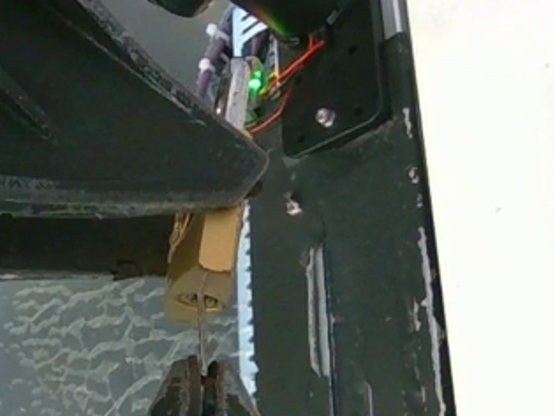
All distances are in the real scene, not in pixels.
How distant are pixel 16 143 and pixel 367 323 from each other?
0.932ft

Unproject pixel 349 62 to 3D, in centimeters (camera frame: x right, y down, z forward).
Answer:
(3.9, -8.0, 44.3)

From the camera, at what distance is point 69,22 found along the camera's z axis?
0.14 m

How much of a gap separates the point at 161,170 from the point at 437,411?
9.93 inches

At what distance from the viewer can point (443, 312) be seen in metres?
0.37

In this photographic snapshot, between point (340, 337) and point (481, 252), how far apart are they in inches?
3.33

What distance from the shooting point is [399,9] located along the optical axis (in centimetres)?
44.3

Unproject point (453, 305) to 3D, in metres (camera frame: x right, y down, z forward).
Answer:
(0.082, 0.047, 0.364)

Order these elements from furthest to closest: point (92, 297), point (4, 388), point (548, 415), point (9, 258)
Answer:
point (4, 388) → point (92, 297) → point (548, 415) → point (9, 258)

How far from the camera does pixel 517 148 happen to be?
0.37m

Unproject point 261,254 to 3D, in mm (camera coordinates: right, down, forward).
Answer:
(-10, 28, 452)

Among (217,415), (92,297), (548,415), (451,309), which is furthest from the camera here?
(92,297)

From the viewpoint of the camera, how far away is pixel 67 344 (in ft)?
1.86

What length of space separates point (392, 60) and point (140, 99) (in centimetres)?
30.8

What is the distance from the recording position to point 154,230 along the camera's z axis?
0.17 meters

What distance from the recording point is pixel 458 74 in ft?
1.32

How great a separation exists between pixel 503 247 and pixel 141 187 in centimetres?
25.5

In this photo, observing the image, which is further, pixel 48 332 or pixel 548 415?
pixel 48 332

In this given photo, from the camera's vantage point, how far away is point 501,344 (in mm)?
342

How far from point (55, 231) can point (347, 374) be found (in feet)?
0.83

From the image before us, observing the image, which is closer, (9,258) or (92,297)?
(9,258)

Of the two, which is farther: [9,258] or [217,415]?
[9,258]

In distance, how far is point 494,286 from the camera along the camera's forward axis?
35.3 cm
